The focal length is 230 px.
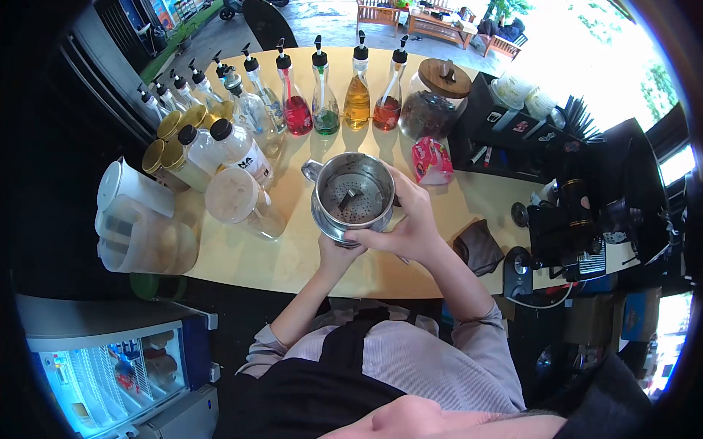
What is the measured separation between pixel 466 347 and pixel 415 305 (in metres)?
0.34

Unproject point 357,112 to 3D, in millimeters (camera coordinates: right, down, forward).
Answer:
(14, -267, 520)

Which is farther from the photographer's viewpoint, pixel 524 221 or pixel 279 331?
pixel 524 221

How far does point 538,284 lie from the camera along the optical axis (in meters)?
0.47

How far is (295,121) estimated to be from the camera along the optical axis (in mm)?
517

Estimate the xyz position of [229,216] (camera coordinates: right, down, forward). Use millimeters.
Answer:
(-184, -6, 306)

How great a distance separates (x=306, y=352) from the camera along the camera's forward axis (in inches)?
10.63

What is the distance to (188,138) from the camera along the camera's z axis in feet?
1.08

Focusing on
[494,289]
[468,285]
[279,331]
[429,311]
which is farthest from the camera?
[429,311]

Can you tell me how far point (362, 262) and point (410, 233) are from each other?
0.29 meters

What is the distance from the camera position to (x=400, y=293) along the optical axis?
0.48 metres

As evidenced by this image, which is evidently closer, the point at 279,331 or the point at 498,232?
the point at 279,331

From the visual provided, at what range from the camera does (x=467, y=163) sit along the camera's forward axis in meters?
0.52

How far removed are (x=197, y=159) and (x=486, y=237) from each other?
2.350 ft

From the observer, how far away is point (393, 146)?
0.58 meters

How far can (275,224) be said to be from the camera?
19.85 inches

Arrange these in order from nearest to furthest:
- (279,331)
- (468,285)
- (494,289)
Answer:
(468,285)
(279,331)
(494,289)

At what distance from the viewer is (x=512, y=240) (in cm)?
51.8

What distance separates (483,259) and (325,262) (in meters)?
0.39

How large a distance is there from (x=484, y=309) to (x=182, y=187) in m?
0.79

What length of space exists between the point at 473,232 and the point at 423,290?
0.632 feet

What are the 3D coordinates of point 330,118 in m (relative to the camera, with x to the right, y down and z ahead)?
(-0.053, -0.252, 0.523)

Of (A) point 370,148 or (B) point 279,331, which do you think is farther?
(A) point 370,148
